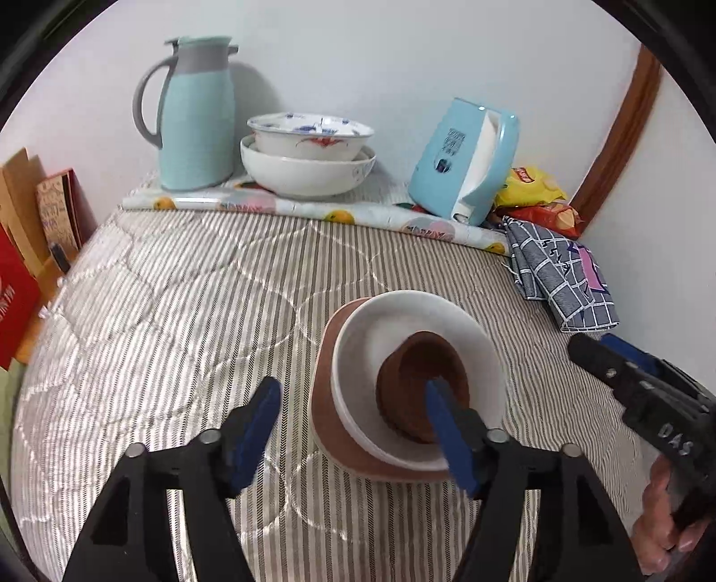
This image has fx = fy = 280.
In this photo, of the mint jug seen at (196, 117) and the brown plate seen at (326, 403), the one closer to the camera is the brown plate.
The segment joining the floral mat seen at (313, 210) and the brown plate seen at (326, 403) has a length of 25.5 centimeters.
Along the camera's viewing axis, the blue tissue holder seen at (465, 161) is 33.0 centimeters out.
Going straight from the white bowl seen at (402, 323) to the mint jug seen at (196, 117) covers 36.7 centimeters.
